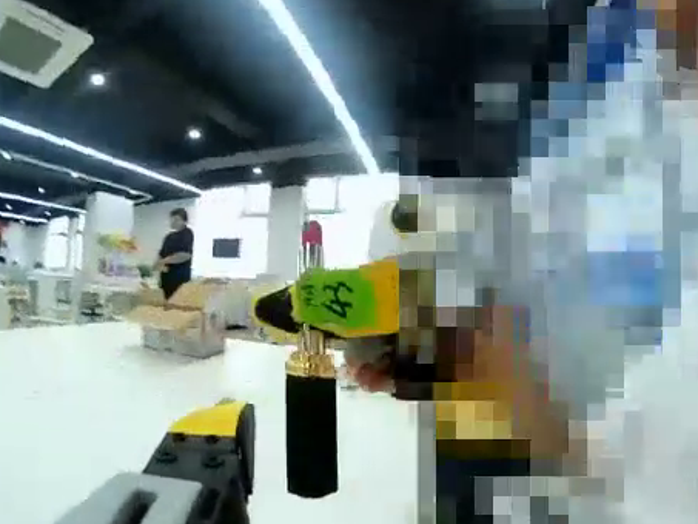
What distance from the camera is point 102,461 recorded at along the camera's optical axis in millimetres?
228

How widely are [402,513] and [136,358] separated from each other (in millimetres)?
713

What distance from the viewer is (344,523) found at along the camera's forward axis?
0.22 meters

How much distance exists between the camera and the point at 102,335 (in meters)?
0.83

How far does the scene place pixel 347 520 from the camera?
0.22 m

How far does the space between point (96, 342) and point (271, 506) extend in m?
0.82

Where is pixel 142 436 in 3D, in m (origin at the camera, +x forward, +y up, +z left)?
(0.313, -0.230, 0.264)

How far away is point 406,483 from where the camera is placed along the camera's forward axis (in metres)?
0.28

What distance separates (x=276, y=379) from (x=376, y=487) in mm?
405

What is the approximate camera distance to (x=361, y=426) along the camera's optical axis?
43.6cm

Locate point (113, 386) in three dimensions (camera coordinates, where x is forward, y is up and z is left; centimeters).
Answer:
(44.9, -23.4, 42.9)

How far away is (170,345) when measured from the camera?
0.75 m

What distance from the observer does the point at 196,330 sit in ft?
2.50

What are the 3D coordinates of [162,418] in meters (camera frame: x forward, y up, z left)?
(0.380, -0.233, 0.271)

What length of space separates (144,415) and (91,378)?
208mm

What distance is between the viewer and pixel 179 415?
405 millimetres
